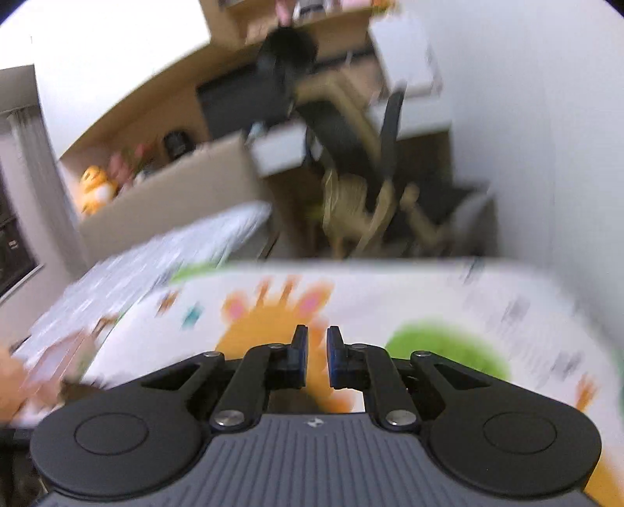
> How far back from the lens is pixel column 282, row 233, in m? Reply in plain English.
The z-distance from the camera to pixel column 282, row 233 is 1.413 m.
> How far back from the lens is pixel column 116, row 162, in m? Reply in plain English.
The z-distance from the camera to pixel column 116, row 162 is 1.664 m.
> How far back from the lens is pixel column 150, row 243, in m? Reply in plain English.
The z-distance from the camera to pixel column 150, row 243 is 1.370 m.
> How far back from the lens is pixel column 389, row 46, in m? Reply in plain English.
The z-distance from the camera to pixel column 389, row 46 is 1.024 m.
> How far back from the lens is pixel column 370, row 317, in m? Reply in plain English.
The z-distance from the camera to pixel column 370, row 317 is 0.363 m.
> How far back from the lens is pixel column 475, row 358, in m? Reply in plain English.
The z-distance from the camera to pixel column 475, row 358 is 0.256 m.
